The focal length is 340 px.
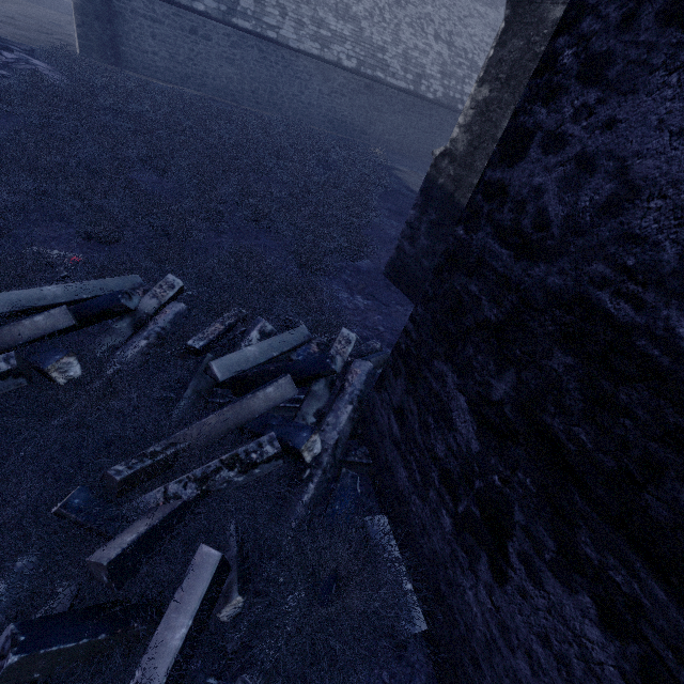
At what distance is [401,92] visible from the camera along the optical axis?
18.2 metres

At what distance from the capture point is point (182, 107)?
10.5 m

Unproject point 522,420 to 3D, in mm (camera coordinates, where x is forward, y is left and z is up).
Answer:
(1674, -881, -384)

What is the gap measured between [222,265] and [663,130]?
14.3ft

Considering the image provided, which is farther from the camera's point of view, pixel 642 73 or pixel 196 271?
pixel 196 271

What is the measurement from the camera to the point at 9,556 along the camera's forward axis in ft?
6.00

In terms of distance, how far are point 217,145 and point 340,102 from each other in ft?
39.3

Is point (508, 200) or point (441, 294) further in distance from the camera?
point (441, 294)

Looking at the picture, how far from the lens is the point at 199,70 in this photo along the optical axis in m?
15.8

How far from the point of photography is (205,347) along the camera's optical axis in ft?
11.1

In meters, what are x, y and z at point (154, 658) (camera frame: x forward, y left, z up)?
(1.64, 0.90, -1.52)

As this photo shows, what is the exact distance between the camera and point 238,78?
16.3 meters

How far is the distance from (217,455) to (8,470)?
127 centimetres

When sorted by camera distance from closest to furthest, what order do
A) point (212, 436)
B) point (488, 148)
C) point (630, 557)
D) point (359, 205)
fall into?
point (630, 557), point (212, 436), point (488, 148), point (359, 205)

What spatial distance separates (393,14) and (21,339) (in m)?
23.8

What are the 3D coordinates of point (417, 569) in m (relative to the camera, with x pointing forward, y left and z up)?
(2.39, -0.53, -1.58)

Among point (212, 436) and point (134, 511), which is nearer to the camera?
point (134, 511)

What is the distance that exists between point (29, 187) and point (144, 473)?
15.4 ft

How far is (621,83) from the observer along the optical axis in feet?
4.44

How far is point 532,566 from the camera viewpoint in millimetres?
1590

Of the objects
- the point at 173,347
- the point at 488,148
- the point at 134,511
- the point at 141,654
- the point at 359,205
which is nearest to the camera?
the point at 141,654

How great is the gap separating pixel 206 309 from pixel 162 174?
15.9 ft

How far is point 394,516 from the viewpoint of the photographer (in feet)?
8.99
